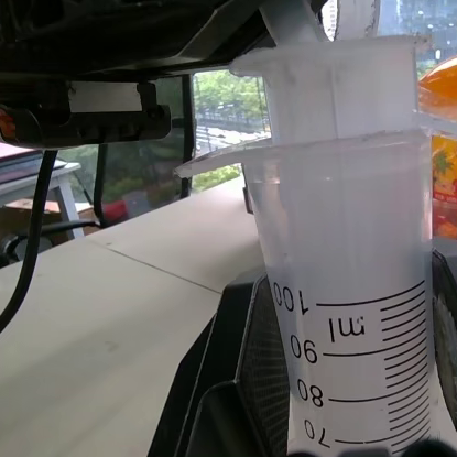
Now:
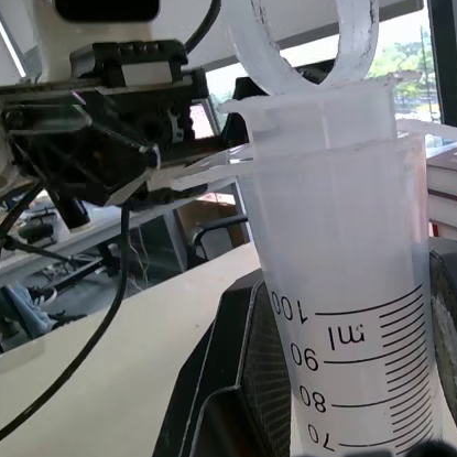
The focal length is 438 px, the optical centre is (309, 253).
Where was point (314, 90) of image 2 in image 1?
moved
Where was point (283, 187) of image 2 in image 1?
moved
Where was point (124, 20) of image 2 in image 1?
out of view
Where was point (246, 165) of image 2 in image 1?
moved
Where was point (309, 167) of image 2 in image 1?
moved
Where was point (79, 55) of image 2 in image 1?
out of view
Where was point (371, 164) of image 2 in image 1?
moved
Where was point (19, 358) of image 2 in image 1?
out of view
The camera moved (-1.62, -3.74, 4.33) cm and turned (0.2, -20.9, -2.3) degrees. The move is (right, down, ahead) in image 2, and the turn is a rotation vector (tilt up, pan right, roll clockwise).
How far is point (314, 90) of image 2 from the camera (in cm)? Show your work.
Match in image 1: it moved, so can't triangulate
Depth ≈ 7.2 cm
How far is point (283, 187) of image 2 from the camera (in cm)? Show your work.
Match in image 1: it moved, so can't triangulate
Depth ≈ 7.3 cm
